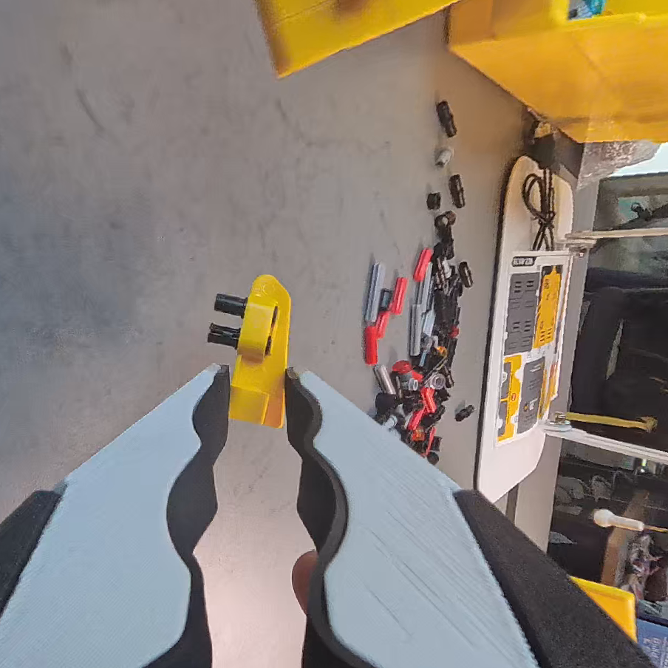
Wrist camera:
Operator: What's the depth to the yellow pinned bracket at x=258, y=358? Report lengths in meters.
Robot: From the viewpoint of this photo, the yellow pinned bracket at x=258, y=358 is 0.145 meters away.
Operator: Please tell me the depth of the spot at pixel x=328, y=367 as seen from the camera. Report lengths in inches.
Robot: Looking through the camera, the spot at pixel x=328, y=367 is about 9.0 inches away.
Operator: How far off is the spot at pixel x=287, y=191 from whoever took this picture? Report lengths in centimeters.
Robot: The distance from the camera to the spot at pixel x=287, y=191 is 20.1 centimeters.
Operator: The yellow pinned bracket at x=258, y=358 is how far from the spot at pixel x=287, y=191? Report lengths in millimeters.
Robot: The segment joining the spot at pixel x=287, y=191 and the yellow pinned bracket at x=258, y=358 has a length of 76 millimeters.
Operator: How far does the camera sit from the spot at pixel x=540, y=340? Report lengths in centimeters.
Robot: The spot at pixel x=540, y=340 is at a depth of 44.3 centimeters.
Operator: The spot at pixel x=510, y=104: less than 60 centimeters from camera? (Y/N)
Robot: Y
